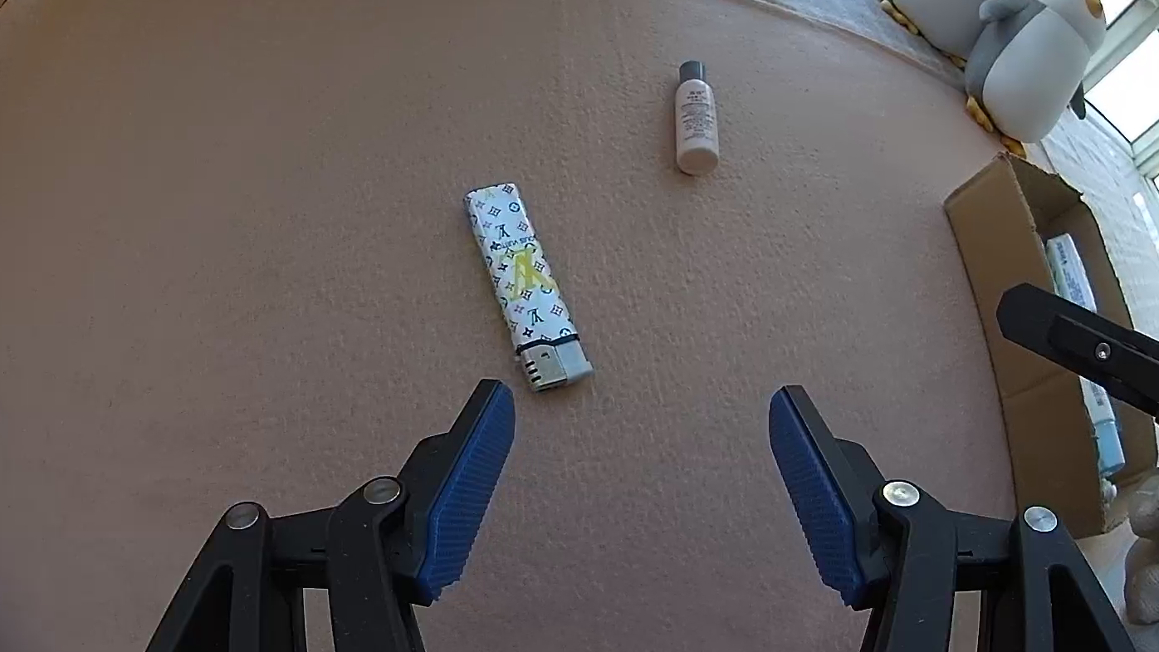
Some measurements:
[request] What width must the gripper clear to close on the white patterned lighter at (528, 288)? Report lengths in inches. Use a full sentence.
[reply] The physical width of the white patterned lighter at (528, 288) comes out to 0.9 in.
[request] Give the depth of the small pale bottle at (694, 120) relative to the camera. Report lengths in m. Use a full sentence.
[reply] From where the picture was taken, the small pale bottle at (694, 120) is about 0.251 m away.
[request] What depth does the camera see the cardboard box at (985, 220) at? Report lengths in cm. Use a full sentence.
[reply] From the viewpoint of this photo, the cardboard box at (985, 220) is 29.6 cm away.
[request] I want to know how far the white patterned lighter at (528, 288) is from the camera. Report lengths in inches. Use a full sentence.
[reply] In camera coordinates, the white patterned lighter at (528, 288) has a depth of 7.3 in.
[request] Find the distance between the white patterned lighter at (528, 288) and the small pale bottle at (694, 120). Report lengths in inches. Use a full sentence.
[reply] The distance of the white patterned lighter at (528, 288) from the small pale bottle at (694, 120) is about 4.8 in.
